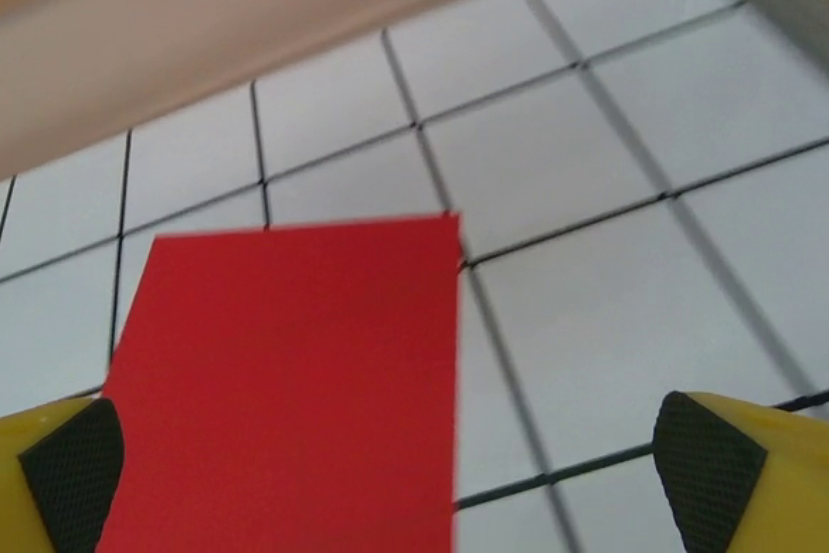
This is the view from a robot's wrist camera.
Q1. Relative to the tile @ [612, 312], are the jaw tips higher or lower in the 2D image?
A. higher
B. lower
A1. B

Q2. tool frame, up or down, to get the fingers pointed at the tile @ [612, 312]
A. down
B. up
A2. A

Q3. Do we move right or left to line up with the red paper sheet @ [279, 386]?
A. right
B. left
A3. B

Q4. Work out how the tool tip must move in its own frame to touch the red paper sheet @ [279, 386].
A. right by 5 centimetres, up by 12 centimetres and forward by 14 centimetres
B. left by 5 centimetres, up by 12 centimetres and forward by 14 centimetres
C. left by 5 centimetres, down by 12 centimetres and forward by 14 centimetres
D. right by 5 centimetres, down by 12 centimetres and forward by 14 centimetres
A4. C

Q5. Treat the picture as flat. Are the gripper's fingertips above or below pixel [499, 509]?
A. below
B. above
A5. B

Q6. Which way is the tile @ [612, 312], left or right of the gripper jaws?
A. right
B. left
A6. A

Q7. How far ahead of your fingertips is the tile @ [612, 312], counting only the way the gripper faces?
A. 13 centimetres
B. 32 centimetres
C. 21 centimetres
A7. A

